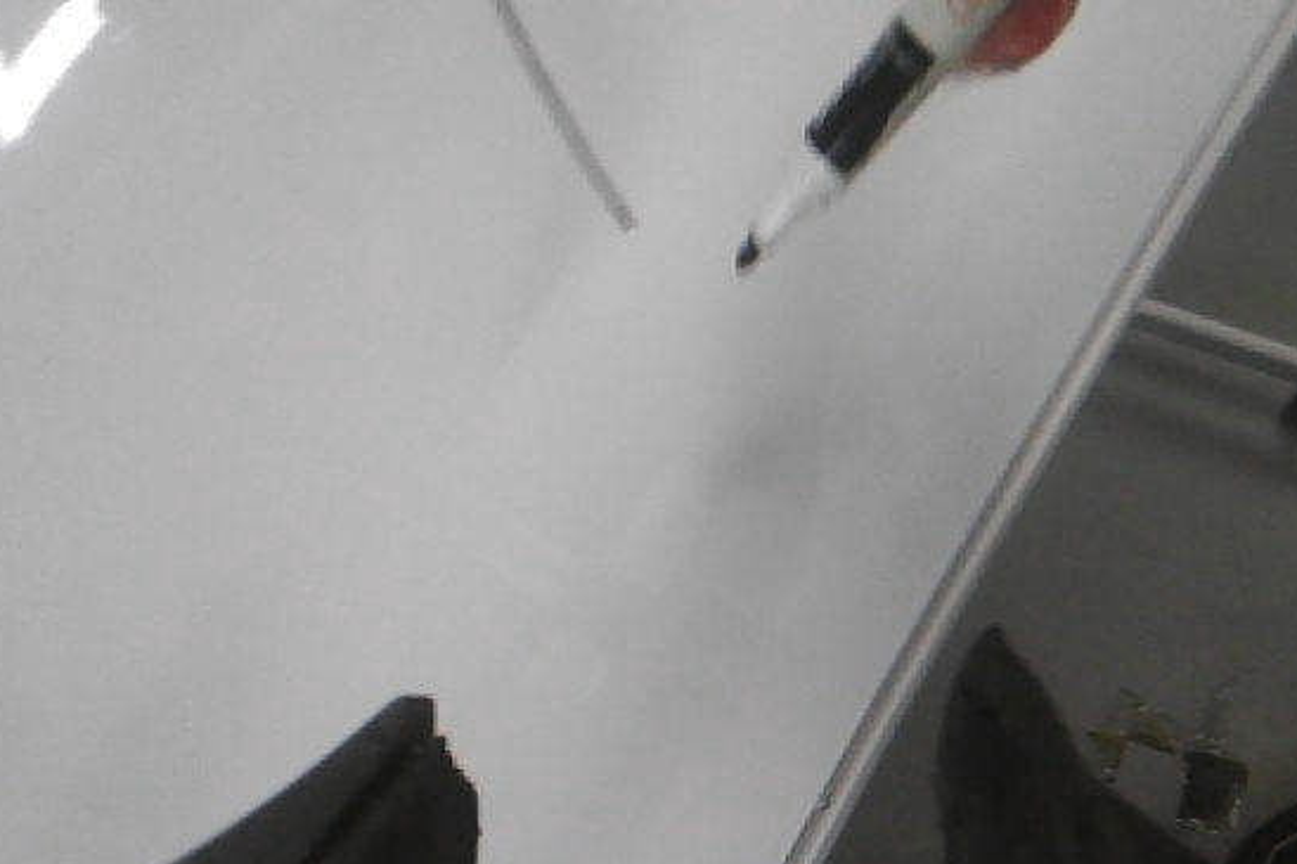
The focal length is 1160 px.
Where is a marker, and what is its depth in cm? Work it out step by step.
Pixel: (926, 41)
Endpoints: (834, 99), (881, 143)
Span in pixels = √((881 − 834)² + (143 − 99)²) = 64 px
Physical span ≈ 1.3 cm
Depth = focal length × physical span ÷ span in pixels = 1160 × 1.3 ÷ 64 = 23.6 cm
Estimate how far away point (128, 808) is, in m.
0.293
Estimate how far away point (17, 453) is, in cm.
27.4
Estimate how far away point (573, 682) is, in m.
0.366
